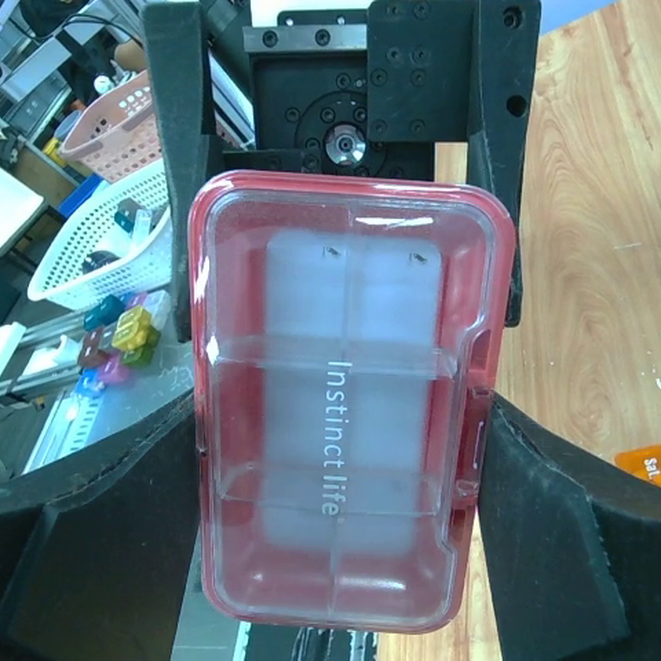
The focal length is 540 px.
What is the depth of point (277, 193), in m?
0.108
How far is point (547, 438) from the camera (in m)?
0.103
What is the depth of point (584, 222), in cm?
48.6
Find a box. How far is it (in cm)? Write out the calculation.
Pixel: (343, 398)
Opposite edges: (194, 392), (488, 412)
Apparent span = sqrt((488 - 194)^2 + (412 - 392)^2) = 295 px
Real span: about 6.7 cm
Distance from the camera = focal length * real span / apparent span = 540 * 6.7 / 295 = 12.3 cm
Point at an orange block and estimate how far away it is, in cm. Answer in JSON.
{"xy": [656, 464], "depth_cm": 32.6}
